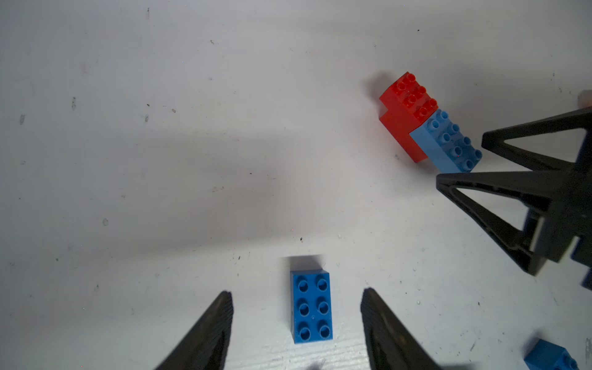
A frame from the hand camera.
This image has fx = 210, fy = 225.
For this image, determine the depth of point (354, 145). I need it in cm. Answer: 23.1 cm
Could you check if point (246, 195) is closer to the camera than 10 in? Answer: Yes
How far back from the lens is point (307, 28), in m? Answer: 0.254 m
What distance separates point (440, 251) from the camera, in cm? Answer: 22.0 cm
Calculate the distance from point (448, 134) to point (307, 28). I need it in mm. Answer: 196 mm
